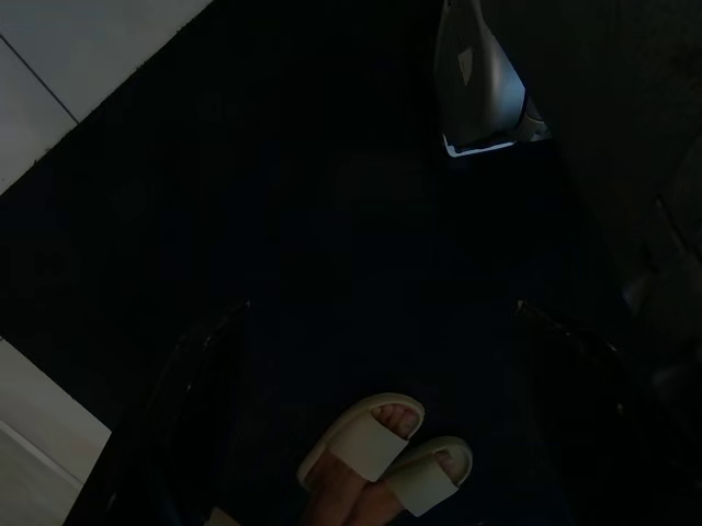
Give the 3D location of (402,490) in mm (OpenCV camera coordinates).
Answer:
(68, 305, 594)

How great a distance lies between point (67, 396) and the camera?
56.4 cm

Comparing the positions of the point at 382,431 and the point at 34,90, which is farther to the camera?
the point at 382,431

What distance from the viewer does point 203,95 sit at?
470 mm

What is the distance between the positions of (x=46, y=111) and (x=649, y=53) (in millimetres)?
548

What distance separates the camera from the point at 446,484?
23.59 inches

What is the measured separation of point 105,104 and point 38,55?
2.87 inches

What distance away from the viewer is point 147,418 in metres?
0.068

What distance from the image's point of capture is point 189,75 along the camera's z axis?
0.463 meters

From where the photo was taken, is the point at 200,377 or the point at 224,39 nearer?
the point at 200,377

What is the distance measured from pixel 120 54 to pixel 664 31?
1.638ft

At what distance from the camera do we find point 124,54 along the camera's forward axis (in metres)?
0.451

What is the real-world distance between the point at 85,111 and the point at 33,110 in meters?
0.052

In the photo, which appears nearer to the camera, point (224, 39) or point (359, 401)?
point (224, 39)

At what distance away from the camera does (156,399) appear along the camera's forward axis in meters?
0.071

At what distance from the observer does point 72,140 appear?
1.570 feet

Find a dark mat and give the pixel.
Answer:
[330,219]

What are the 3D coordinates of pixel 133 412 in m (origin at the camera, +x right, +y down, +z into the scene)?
(-0.035, 0.024, 0.070)
